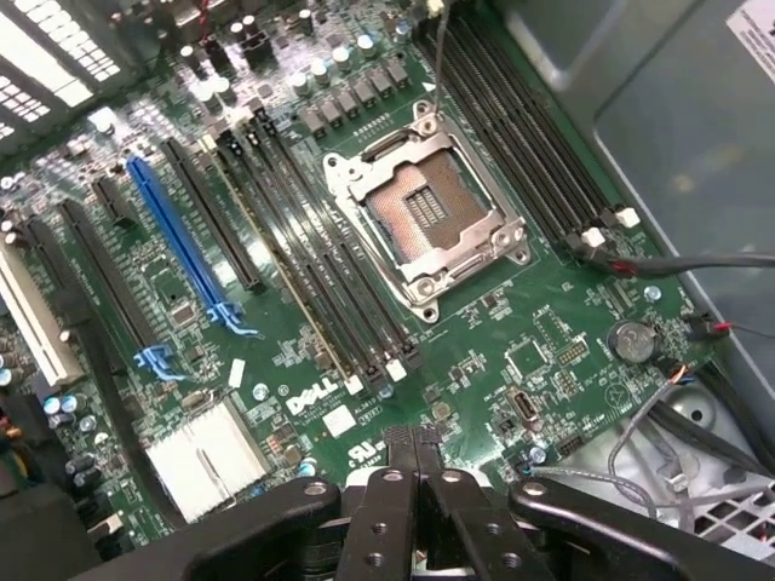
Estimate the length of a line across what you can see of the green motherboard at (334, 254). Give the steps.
Real size ≈ 24.4 cm
Opposite edges: (227, 101), (498, 487)
Size in pixels = sqrt((498 - 227)^2 + (487 - 101)^2) = 472 px
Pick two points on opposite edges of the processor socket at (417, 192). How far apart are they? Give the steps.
Real size ≈ 8.4 cm
Opposite edges: (382, 138), (470, 275)
Size in pixels = sqrt((470 - 382)^2 + (275 - 138)^2) = 163 px
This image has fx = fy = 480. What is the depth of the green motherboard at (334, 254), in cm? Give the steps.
Distance from the camera = focal length * real size / size in pixels = 480 * 24.4 / 472 = 24.8 cm
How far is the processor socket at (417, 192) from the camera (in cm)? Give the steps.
Distance from the camera = focal length * real size / size in pixels = 480 * 8.4 / 163 = 24.7 cm
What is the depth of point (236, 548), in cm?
8.2
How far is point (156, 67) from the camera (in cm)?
25.8
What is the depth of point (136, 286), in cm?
24.6
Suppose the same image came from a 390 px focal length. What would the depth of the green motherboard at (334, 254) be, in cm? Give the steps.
Distance from the camera = focal length * real size / size in pixels = 390 * 24.4 / 472 = 20.2 cm
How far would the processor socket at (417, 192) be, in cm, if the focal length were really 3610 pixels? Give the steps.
Distance from the camera = focal length * real size / size in pixels = 3610 * 8.4 / 163 = 186.0 cm
